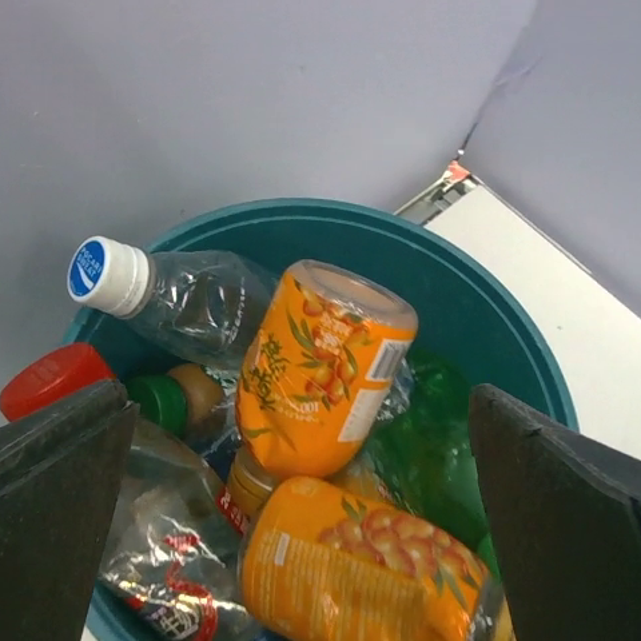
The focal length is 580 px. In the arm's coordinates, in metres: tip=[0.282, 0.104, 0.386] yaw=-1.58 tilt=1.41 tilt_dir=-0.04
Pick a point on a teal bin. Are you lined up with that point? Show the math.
Teal bin: at (478, 330)
Where the gripper would land if lowered straight down: (260, 500)
Gap right in the picture ≈ 0.118 m
Gap up in the picture ≈ 0.101 m
Picture right, in the arm's axes = (cos(yaw), sin(yaw)) = (cos(-1.58), sin(-1.58)) = (-0.009, -1.000)
Picture up, in the arm's axes = (-sin(yaw), cos(yaw)) = (1.000, -0.009)
Move = gap right × picture right + gap up × picture up = 0.118 × (-0.009, -1.000) + 0.101 × (1.000, -0.009) = (0.100, -0.119) m
Target = tip + move = (0.282, 0.104) + (0.100, -0.119) = (0.382, -0.015) m
Distance to move = √(0.100² + (-0.119)²) = 0.155 m
Lined up (within 0.02 m)? 0.155 ≥ 0.02, so no
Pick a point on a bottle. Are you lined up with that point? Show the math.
Bottle: at (191, 297)
Where the gripper would land if lowered straight down: (260, 500)
Gap right in the picture ≈ -0.038 m
Gap up in the picture ≈ 0.086 m
Picture right, in the arm's axes = (cos(yaw), sin(yaw)) = (cos(-1.58), sin(-1.58)) = (-0.009, -1.000)
Picture up, in the arm's axes = (-sin(yaw), cos(yaw)) = (1.000, -0.009)
Move = gap right × picture right + gap up × picture up = -0.038 × (-0.009, -1.000) + 0.086 × (1.000, -0.009) = (0.086, 0.037) m
Target = tip + move = (0.282, 0.104) + (0.086, 0.037) = (0.368, 0.141) m
Distance to move = √(0.086² + 0.037²) = 0.094 m
Lined up (within 0.02 m)? 0.094 ≥ 0.02, so no
